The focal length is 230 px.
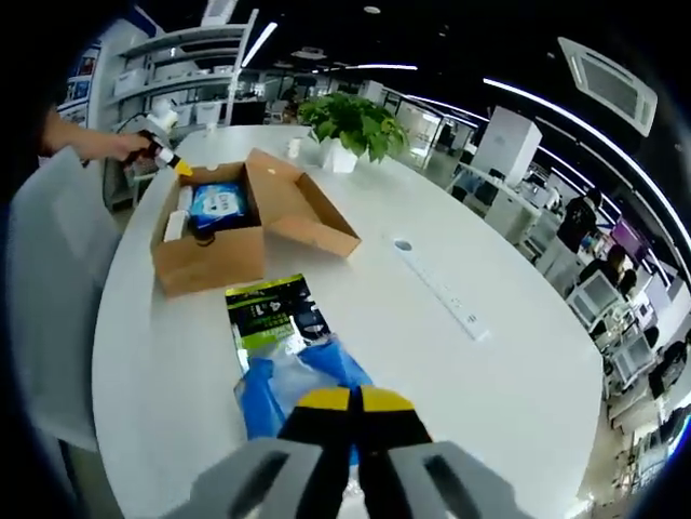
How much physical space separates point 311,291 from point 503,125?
5895 mm

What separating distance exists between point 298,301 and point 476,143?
6220mm

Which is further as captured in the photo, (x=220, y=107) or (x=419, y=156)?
(x=419, y=156)

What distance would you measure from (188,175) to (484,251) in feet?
2.625

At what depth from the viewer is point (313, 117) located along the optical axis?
608mm

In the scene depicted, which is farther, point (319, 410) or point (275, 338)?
point (275, 338)

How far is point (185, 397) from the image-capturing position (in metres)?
0.163

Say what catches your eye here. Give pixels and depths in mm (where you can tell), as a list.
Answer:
- box (211, 255): 241 mm
- blue plastic soft pack (282, 385)
- long white power strip (443, 290): 409 mm
- green-and-black packet (269, 314): 272 mm

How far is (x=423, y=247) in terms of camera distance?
1.663 ft

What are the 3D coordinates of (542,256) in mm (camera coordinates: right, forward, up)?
(2145, 1950, 242)

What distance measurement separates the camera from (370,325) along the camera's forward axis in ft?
1.005

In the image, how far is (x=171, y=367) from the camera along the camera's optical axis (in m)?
0.178

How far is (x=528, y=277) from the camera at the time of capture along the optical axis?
1.960 ft

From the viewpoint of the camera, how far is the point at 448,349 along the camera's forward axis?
1.012 ft

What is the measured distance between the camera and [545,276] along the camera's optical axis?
1.919m

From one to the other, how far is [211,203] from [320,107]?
1.368ft

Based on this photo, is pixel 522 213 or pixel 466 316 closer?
pixel 466 316

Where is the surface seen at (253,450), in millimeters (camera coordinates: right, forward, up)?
(-31, 50, -53)
